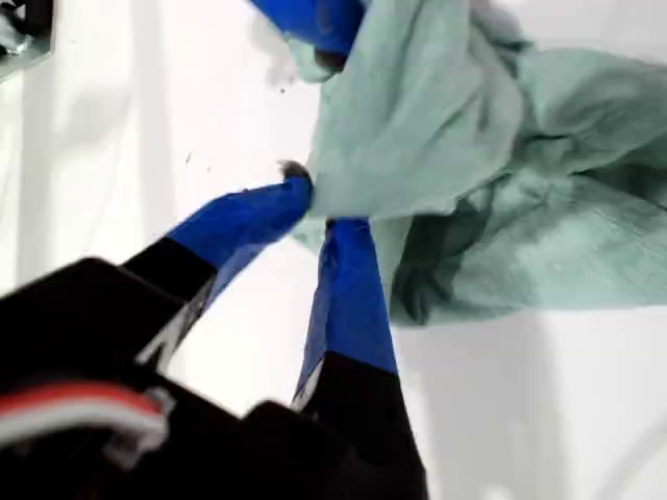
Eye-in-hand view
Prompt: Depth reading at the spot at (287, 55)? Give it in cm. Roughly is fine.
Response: The camera is 32 centimeters from the spot at (287, 55).

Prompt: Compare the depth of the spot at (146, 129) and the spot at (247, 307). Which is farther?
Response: The spot at (146, 129) is the more distant one.

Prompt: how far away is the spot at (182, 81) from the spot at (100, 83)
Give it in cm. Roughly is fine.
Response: I get 9 centimeters.

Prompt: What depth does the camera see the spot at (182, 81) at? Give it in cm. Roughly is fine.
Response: About 37 centimeters from the camera.

